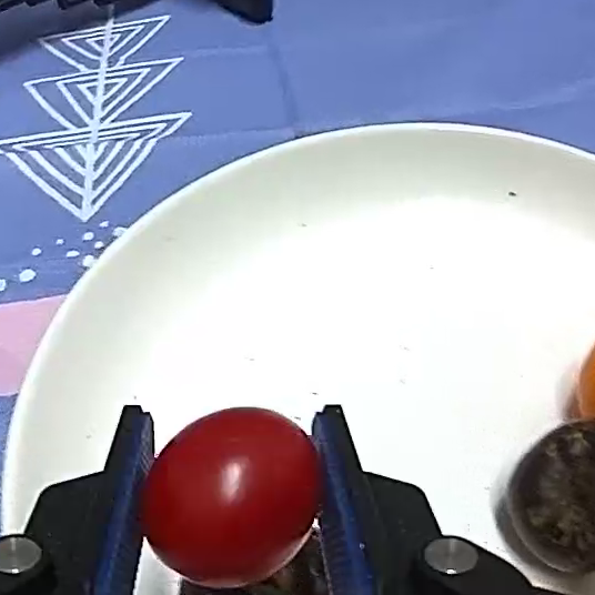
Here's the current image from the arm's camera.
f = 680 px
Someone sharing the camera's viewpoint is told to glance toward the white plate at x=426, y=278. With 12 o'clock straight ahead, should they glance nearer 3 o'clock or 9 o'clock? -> 3 o'clock
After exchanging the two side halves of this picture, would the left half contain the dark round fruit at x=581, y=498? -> Yes
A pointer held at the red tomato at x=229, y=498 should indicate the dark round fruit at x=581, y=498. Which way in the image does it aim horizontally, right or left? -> Right
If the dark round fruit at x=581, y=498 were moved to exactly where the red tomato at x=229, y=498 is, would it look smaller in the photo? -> No
